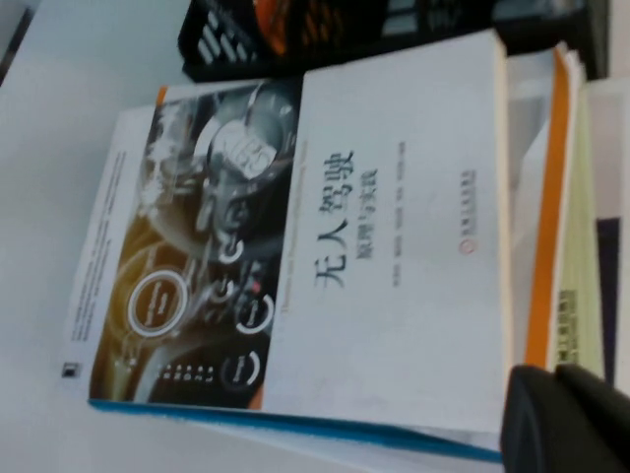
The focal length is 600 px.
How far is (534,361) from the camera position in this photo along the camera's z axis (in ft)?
0.769

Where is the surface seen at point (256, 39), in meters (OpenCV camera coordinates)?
(-0.037, -0.136, 0.390)

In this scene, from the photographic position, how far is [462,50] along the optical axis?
30.2 centimetres

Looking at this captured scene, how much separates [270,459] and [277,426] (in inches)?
3.07

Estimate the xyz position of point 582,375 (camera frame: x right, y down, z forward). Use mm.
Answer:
(49, 23, 109)

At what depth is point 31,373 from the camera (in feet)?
1.516

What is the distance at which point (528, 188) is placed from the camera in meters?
0.265

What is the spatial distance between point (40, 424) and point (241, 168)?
25.7 centimetres

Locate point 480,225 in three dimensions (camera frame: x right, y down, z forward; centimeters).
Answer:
(7.4, -1.1, 26.4)

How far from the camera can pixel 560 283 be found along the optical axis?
0.830 feet

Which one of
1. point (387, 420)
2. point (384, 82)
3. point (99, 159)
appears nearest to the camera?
point (387, 420)

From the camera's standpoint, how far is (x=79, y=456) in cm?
41.4

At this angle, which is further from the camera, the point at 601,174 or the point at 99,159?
the point at 99,159

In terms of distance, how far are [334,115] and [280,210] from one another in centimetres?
6.1

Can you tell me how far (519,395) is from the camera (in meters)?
0.110

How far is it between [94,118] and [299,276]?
0.339 m

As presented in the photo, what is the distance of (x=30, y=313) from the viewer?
486 millimetres

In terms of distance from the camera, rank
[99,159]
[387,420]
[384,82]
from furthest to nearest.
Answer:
1. [99,159]
2. [384,82]
3. [387,420]

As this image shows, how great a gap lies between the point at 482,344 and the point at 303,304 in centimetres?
8.6

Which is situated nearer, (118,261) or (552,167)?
(552,167)

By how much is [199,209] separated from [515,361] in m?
0.190

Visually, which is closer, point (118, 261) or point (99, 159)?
point (118, 261)

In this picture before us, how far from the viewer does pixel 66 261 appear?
489mm
